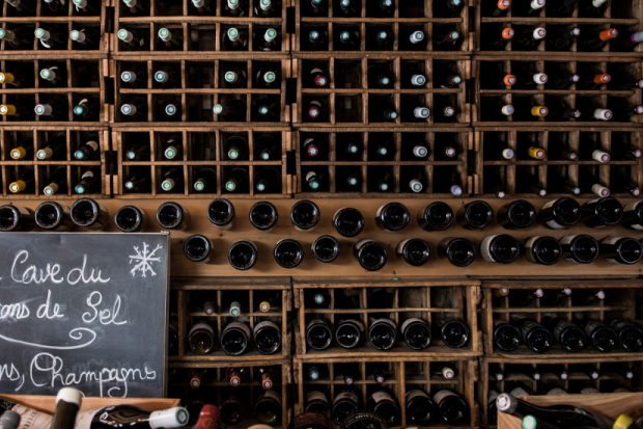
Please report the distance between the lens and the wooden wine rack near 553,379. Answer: The depth is 129.9 cm.
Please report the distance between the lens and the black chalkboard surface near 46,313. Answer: The depth is 118.0 cm.
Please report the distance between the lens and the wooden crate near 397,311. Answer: The depth is 124.3 cm.
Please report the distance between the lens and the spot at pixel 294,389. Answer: The depth is 126.5 cm.
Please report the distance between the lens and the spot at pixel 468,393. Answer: The depth is 126.3 cm.
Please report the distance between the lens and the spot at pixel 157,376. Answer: The depth is 116.1 cm.
